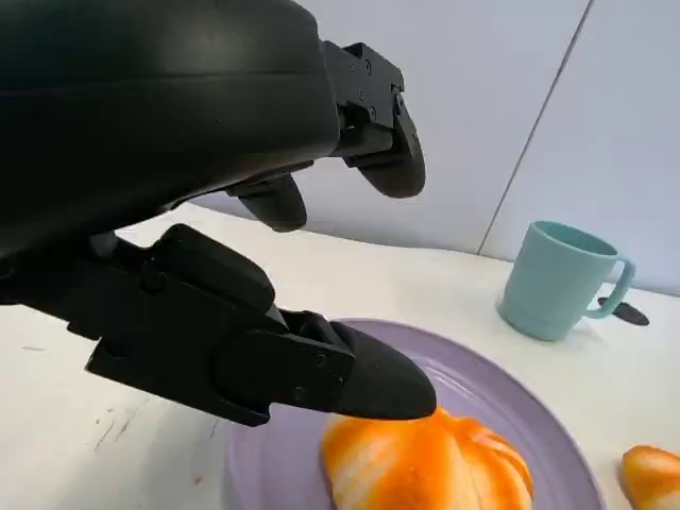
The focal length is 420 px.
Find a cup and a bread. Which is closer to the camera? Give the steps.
Cup: pixel (563, 265), depth: about 35.2 cm
Bread: pixel (438, 462), depth: about 17.9 cm
Compare the depths: 17.9 < 35.2
Closer: bread
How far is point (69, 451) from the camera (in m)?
0.202
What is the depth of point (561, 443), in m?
0.245
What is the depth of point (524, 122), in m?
0.445
